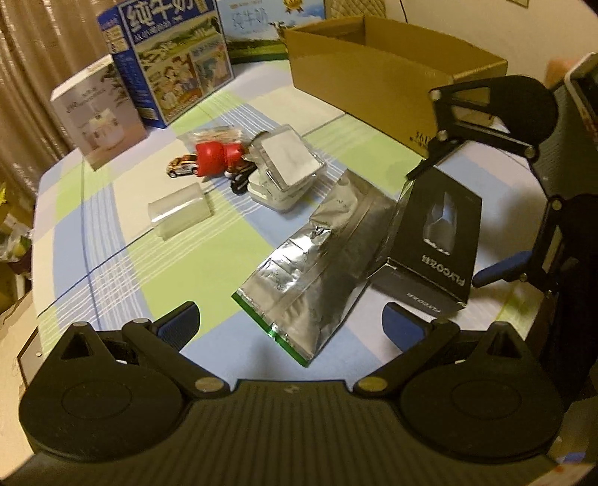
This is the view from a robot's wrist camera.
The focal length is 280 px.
1. closest to cam between the open cardboard box at (373, 71) and the silver foil pouch at (317, 269)?
the silver foil pouch
2. I'm checking: the bench at (111, 231) further than 70 cm from the camera? Reply YES or NO.
NO
3. Please tell me the depth of the white product box at (96, 111) as seen from the camera.
37.4 cm
